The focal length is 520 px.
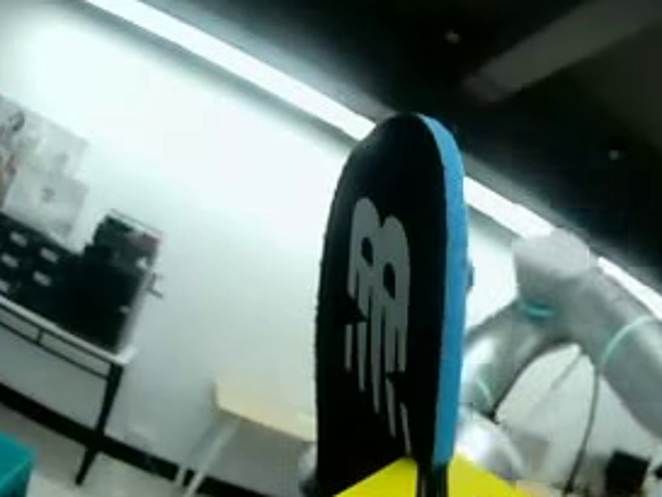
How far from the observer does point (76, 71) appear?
2.925 meters

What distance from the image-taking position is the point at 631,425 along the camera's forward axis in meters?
3.670

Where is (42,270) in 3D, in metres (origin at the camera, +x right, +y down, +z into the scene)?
(-1.554, 0.103, 2.423)

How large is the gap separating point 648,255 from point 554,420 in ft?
5.171

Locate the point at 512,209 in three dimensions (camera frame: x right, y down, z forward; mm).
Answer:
(1184, -260, 3205)

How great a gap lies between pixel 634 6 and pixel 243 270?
2.516m

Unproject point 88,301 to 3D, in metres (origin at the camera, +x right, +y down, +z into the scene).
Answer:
(-1.291, 0.265, 2.481)

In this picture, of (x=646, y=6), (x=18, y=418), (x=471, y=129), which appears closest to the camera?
(x=646, y=6)

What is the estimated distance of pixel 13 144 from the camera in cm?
272.2

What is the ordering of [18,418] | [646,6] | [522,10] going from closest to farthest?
[646,6], [522,10], [18,418]

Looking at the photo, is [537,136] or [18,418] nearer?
[18,418]

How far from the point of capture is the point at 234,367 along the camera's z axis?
2998 mm

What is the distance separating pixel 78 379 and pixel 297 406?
4.544ft

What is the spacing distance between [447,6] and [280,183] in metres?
1.489

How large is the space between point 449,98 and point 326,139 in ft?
2.831

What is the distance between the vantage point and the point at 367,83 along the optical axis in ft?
10.202

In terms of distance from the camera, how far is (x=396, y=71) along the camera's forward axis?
3.164 metres

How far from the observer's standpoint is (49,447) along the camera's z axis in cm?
253.0

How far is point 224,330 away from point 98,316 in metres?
0.798

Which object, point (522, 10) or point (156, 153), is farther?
point (156, 153)

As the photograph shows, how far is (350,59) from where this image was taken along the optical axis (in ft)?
10.150

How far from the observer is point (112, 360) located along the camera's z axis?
2393 mm

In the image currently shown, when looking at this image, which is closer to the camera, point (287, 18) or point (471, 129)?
point (287, 18)
